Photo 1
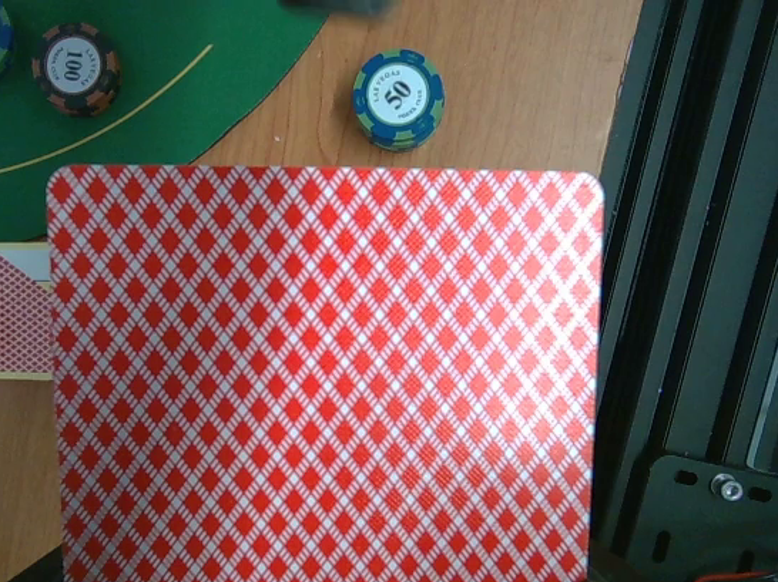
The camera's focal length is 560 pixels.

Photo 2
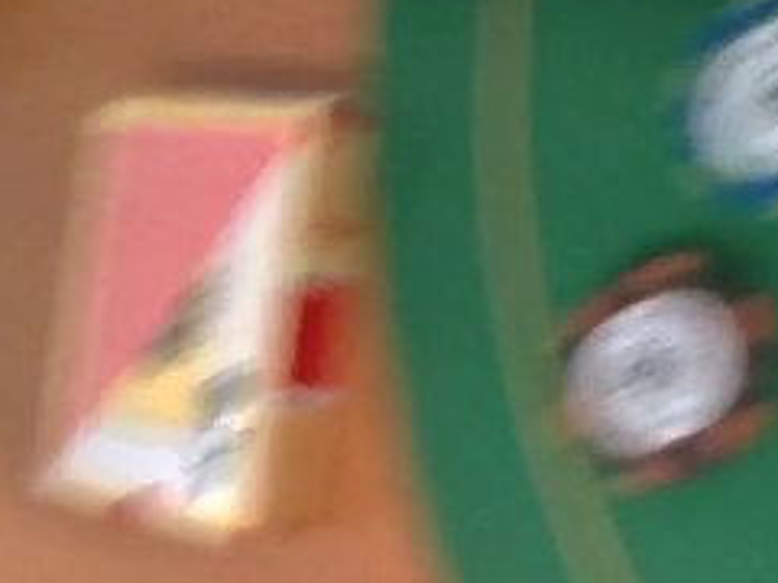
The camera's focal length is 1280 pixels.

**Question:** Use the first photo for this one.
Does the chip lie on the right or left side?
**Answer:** left

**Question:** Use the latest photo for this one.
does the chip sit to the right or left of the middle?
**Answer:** right

